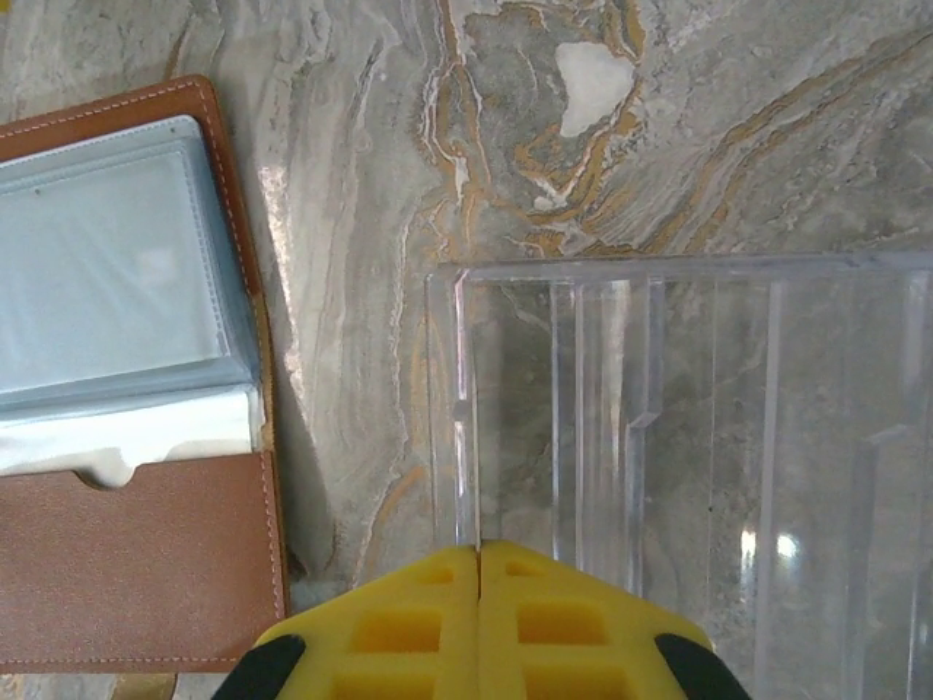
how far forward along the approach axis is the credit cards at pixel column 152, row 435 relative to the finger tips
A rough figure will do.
7 cm.

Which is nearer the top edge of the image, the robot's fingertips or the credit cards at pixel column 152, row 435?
The credit cards at pixel column 152, row 435.

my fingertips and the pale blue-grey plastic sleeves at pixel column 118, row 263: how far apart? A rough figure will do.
12 cm.

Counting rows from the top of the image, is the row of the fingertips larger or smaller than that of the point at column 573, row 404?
Larger.

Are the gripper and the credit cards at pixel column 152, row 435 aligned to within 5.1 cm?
No.

